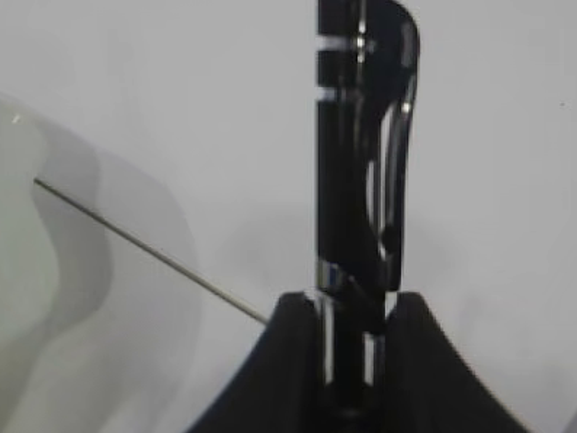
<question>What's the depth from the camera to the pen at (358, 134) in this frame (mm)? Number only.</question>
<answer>104</answer>
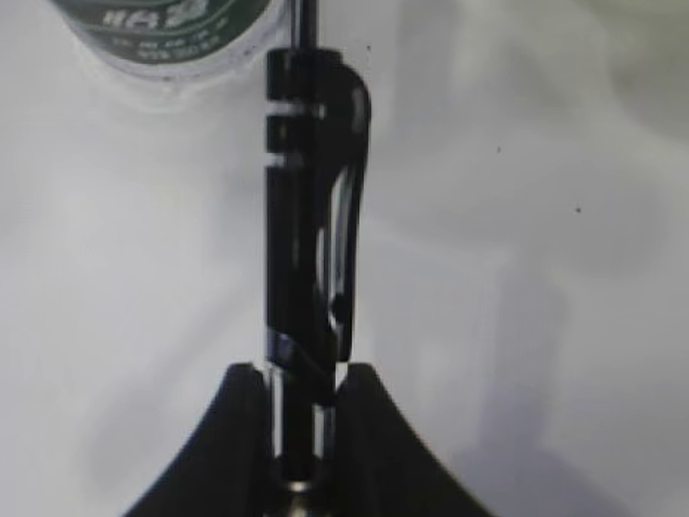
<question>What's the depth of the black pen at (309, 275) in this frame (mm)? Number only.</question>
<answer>106</answer>
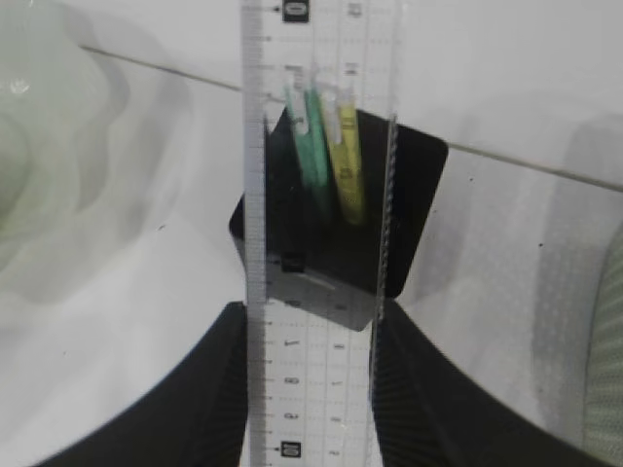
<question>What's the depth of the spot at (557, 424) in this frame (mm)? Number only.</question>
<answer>264</answer>
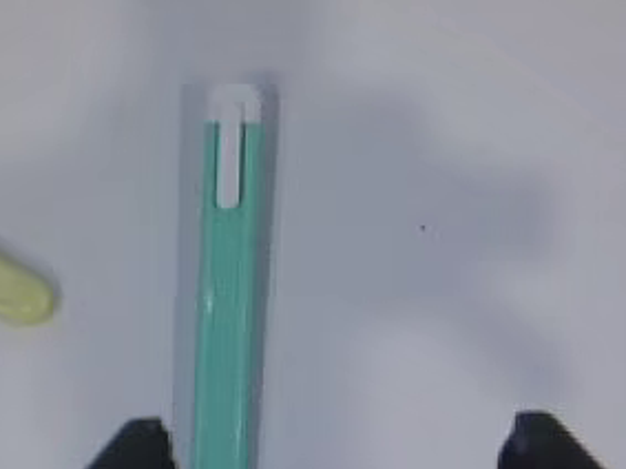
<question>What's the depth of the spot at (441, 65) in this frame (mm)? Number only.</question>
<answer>310</answer>
